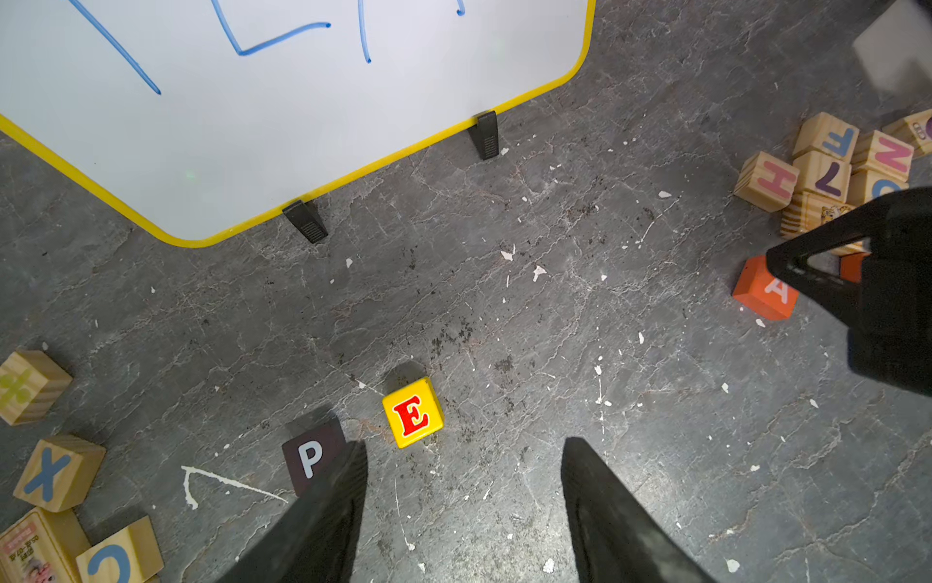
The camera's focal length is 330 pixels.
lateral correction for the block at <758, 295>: Right
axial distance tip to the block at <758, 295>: 12.5 centimetres
